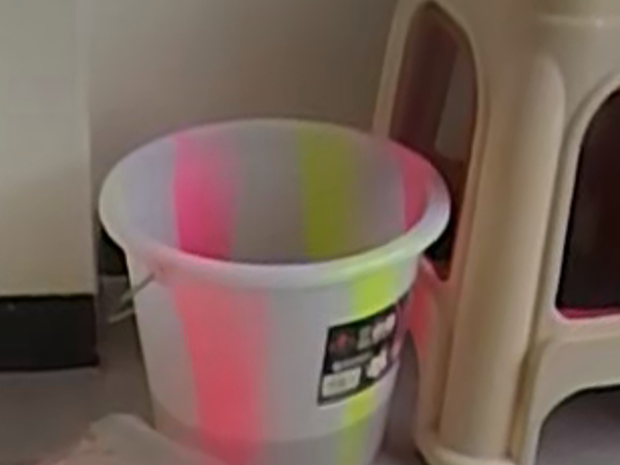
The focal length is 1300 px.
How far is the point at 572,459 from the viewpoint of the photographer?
121.9 centimetres

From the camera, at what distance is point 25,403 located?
1307mm

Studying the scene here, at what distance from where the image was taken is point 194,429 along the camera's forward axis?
3.680 feet

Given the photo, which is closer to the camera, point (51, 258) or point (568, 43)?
point (568, 43)

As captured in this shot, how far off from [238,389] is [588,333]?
0.309m

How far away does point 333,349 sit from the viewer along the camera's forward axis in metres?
1.081

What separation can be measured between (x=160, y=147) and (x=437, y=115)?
0.362m

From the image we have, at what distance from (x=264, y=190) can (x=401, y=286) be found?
185mm

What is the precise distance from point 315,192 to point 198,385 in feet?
0.703

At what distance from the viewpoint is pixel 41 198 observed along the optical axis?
1.244m

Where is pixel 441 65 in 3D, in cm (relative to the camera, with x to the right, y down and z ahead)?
(13.5, -17.1, 133.3)

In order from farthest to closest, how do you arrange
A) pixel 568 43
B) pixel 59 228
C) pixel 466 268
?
pixel 59 228 > pixel 466 268 > pixel 568 43

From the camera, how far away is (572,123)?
1.064 m

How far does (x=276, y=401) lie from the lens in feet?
3.598

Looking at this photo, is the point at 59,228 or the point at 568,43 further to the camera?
the point at 59,228

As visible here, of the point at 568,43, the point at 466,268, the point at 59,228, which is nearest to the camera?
the point at 568,43

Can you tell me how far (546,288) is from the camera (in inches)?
43.63

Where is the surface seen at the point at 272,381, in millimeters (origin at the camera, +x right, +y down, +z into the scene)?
(-31, 125, 1086)

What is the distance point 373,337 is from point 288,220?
16.3 centimetres

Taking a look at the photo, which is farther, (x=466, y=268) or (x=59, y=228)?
(x=59, y=228)

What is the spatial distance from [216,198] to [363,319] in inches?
7.94

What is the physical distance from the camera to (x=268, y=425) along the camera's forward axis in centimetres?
111.1

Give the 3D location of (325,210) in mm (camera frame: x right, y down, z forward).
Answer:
(13, -20, 1172)
